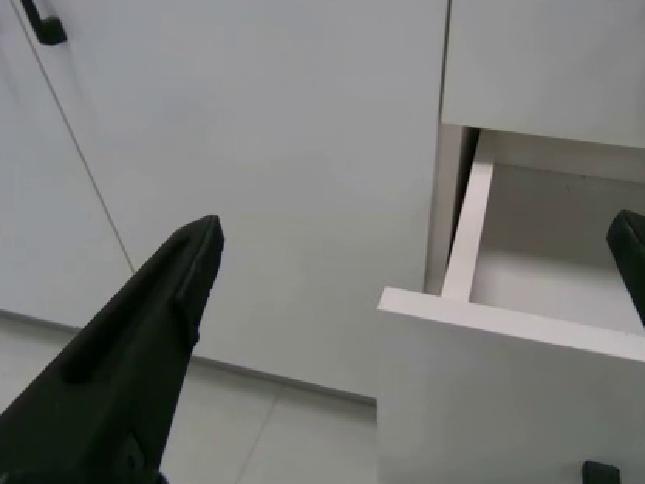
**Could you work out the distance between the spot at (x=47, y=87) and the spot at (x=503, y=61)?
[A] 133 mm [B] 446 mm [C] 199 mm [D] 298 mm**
B

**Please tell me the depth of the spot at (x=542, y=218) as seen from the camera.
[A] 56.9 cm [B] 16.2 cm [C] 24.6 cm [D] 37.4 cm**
A

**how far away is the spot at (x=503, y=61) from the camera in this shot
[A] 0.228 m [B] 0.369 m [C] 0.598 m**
B

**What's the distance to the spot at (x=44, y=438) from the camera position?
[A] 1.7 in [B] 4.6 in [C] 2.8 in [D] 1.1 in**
C

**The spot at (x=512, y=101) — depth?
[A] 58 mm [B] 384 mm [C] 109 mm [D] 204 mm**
B

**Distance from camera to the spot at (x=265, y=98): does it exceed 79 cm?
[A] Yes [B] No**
B

